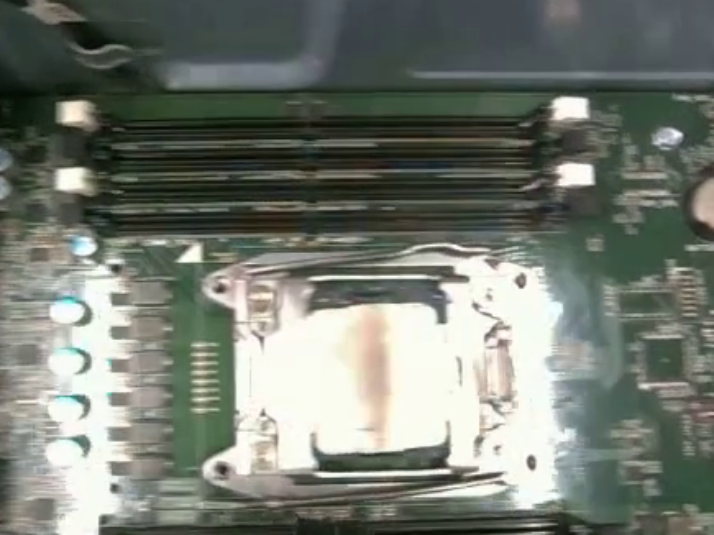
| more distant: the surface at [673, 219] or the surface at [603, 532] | the surface at [673, 219] |
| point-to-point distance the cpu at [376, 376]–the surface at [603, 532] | 3.0 inches |
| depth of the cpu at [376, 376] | 7.6 inches |
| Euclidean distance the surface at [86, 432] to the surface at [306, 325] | 2.9 inches |
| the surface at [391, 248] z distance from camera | 8.1 inches |
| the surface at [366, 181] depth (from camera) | 8.2 inches |
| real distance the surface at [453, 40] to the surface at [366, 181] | 1.9 inches |
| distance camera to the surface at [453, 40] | 7.5 inches |
